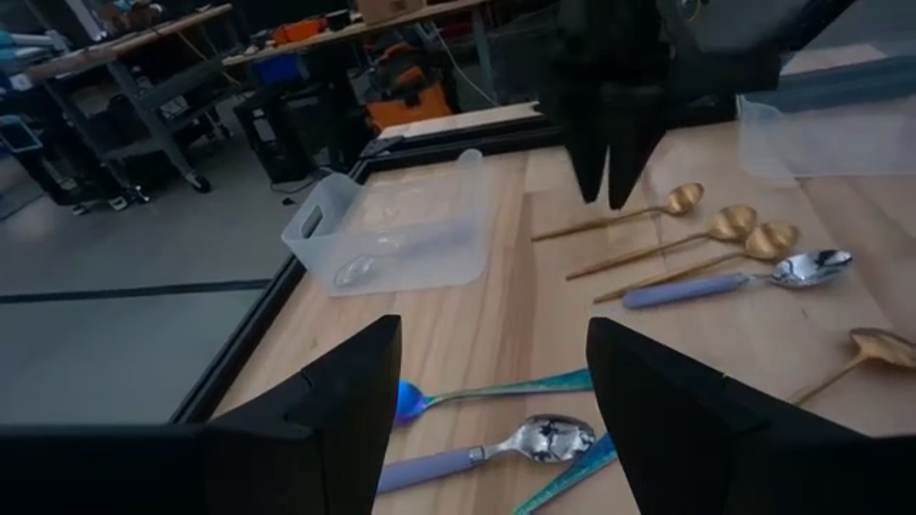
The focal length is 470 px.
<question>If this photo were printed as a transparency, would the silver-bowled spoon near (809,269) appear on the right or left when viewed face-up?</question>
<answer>Right</answer>
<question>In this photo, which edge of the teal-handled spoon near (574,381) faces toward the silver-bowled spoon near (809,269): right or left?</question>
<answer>Right</answer>
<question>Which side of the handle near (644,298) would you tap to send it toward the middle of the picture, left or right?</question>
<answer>Right</answer>
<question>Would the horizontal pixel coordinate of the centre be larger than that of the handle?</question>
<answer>No</answer>
